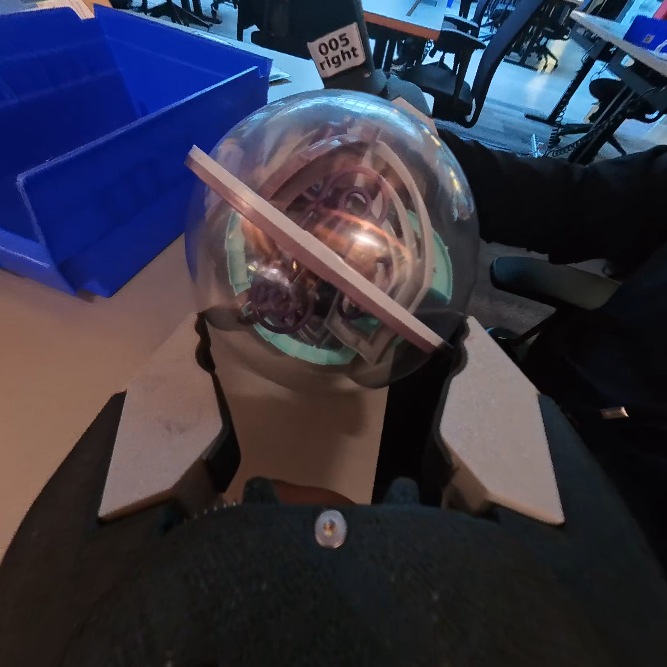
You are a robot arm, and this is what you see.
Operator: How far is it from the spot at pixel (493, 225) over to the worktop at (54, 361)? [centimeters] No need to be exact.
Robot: roughly 45 cm
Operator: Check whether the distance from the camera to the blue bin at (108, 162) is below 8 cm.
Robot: no
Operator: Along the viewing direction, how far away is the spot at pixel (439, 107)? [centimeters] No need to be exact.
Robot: roughly 167 cm
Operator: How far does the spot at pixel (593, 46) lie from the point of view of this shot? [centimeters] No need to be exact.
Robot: roughly 214 cm
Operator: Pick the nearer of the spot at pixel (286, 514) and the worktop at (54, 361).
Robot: the spot at pixel (286, 514)
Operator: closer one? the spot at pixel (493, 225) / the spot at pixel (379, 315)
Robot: the spot at pixel (379, 315)
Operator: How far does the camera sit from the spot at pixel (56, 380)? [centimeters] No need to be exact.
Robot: roughly 18 cm
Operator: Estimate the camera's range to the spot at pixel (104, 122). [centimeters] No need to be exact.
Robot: roughly 34 cm
